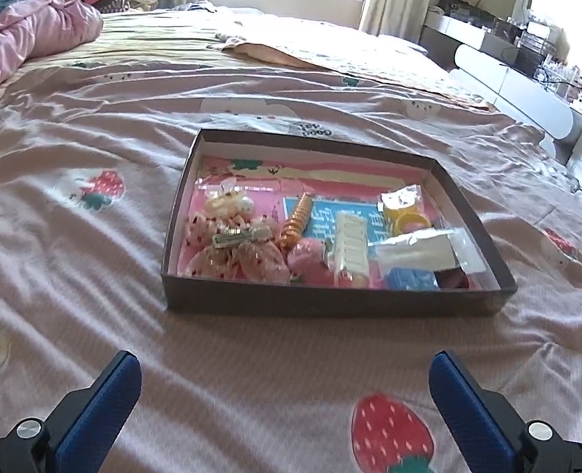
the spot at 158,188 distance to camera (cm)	33.3
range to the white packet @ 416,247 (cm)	29.9
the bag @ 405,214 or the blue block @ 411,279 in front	blue block
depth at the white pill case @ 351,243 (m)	0.273
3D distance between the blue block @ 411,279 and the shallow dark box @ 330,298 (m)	0.076
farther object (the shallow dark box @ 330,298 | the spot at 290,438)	shallow dark box @ 330,298
